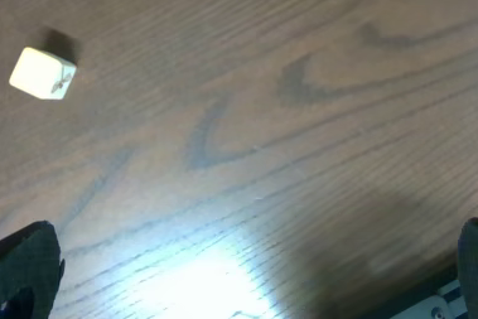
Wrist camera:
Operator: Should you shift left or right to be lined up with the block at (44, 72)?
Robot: left
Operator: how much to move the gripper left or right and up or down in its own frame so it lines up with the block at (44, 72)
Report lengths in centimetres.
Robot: 15.3 left, 3.3 down
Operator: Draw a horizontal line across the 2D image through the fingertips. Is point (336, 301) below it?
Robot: yes
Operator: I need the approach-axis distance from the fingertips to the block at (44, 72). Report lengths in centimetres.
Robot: 20.6
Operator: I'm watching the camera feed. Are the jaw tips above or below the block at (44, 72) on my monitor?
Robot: below
